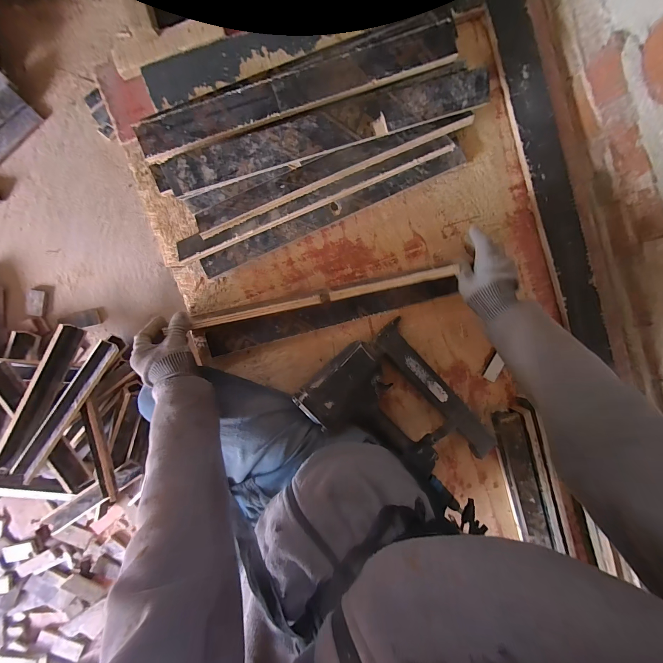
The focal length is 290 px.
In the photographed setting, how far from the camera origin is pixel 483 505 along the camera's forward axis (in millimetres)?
592

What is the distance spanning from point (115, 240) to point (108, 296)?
0.730ft

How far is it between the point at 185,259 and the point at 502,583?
553 millimetres

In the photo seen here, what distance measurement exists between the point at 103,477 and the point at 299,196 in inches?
47.41

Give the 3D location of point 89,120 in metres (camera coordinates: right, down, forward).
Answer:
(-0.907, -0.794, 1.076)

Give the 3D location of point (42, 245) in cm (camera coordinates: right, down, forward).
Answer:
(-110.7, -32.8, 109.6)

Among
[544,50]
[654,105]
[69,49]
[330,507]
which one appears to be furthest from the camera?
[69,49]

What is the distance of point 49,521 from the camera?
42.12 inches

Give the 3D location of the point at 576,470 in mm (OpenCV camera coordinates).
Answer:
(270, 153, 317)

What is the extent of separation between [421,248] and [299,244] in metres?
0.228

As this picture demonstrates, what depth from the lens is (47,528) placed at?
1092 millimetres

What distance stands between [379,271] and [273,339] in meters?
0.235

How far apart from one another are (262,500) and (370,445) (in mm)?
191

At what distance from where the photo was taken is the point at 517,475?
0.563 metres

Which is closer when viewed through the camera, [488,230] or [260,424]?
[260,424]

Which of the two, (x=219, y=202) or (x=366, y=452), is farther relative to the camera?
(x=219, y=202)

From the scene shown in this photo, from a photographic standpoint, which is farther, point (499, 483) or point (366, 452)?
point (499, 483)

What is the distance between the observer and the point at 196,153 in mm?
426

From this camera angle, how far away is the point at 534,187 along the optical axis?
0.529m

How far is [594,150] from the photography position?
538 millimetres

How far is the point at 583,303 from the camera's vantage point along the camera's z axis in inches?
21.72

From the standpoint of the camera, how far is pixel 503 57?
499 mm

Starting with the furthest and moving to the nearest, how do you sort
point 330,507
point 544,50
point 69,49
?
point 69,49 > point 544,50 > point 330,507
